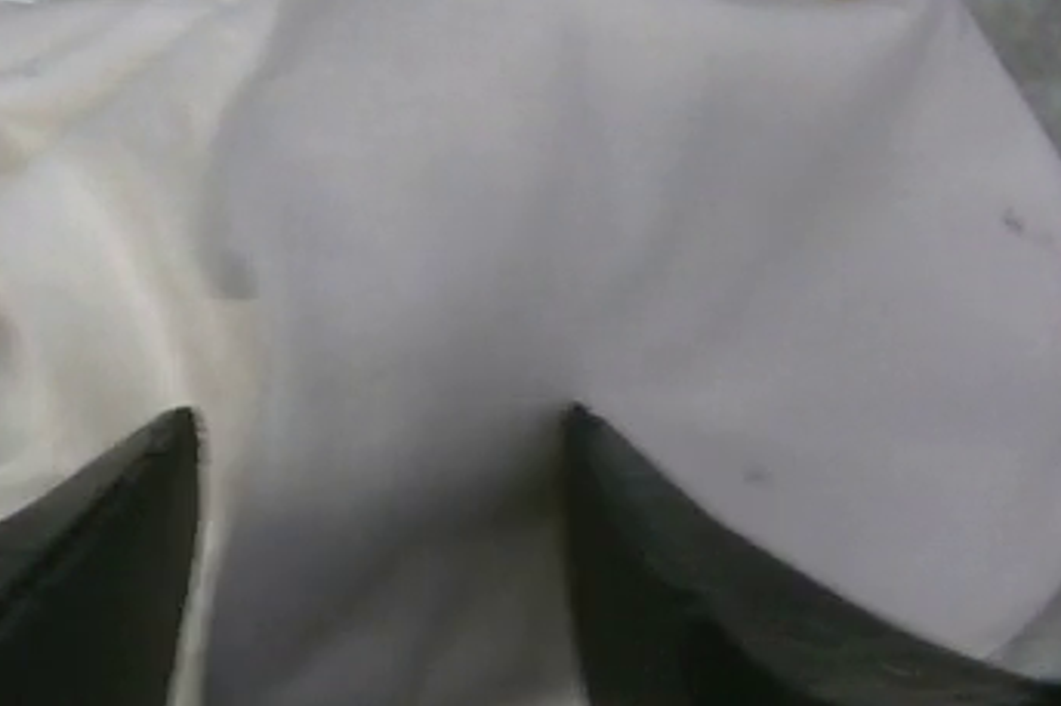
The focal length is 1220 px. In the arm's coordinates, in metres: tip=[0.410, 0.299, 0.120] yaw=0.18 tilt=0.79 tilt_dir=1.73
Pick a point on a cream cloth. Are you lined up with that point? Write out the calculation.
Cream cloth: pixel (649, 269)
Where the gripper would land if it went straight down: (379, 443)
Gap right in the picture ≈ 0.033 m
Gap up in the picture ≈ 0.021 m
Picture right, in the arm's axes = (cos(yaw), sin(yaw)) = (cos(0.18), sin(0.18)) = (0.984, 0.179)
Picture up, in the arm's axes = (-sin(yaw), cos(yaw)) = (-0.179, 0.984)
Move = gap right × picture right + gap up × picture up = 0.033 × (0.984, 0.179) + 0.021 × (-0.179, 0.984) = (0.029, 0.027) m
Goal = tip + move = (0.410, 0.299) + (0.029, 0.027) = (0.439, 0.326) m
Length of the move = √(0.029² + 0.027²) = 0.040 m
Lined up (within 0.02 m)? 0.040 ≥ 0.02, so no
